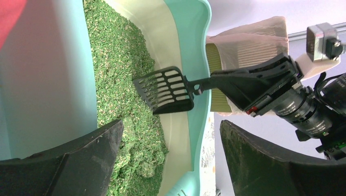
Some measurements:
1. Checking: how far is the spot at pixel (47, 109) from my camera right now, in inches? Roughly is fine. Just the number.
5
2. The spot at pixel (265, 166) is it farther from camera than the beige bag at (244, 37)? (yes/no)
no
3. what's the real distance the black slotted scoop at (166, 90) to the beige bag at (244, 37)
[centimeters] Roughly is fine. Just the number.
23
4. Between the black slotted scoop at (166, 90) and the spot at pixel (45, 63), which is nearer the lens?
spot at pixel (45, 63)
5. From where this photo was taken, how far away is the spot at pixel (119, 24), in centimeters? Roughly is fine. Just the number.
35
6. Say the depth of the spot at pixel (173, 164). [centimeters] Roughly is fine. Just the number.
41
